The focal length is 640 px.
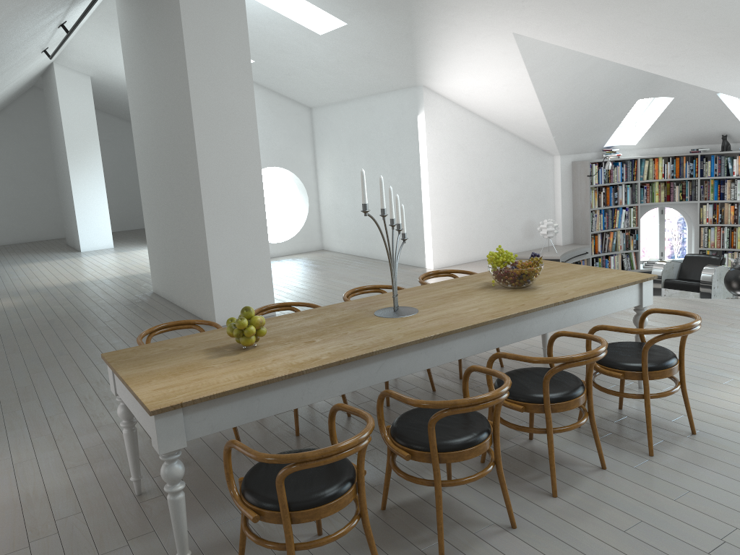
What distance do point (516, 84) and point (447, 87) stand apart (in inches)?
43.2

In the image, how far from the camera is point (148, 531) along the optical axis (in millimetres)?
3126

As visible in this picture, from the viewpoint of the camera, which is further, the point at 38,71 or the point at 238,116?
the point at 38,71

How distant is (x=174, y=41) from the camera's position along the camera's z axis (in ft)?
22.0

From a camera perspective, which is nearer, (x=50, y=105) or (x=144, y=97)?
(x=144, y=97)

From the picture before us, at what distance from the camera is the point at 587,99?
8795 millimetres

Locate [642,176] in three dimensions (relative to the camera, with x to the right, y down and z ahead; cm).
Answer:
(450, -135, 1057)

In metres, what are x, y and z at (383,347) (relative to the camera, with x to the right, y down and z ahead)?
(0.07, 0.44, 3.13)

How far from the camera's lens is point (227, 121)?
6.79 meters

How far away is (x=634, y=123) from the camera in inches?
416

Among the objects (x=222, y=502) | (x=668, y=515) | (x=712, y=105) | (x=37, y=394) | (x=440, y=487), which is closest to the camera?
(x=440, y=487)

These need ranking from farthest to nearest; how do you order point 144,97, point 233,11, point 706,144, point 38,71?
point 38,71 → point 706,144 → point 144,97 → point 233,11

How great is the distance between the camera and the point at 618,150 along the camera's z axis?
1078 centimetres

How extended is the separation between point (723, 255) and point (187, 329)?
8.47m

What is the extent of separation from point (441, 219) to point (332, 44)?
2.86 m

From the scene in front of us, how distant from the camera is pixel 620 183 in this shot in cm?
1051

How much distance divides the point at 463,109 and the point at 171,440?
7.65 m

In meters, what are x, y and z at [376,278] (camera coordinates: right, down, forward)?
(0.10, 0.28, 8.96)

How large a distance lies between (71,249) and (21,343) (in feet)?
29.1

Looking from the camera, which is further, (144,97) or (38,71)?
(38,71)

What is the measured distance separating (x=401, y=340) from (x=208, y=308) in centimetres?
432

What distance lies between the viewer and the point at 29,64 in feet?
33.3

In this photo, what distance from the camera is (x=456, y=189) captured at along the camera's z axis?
9.42 m
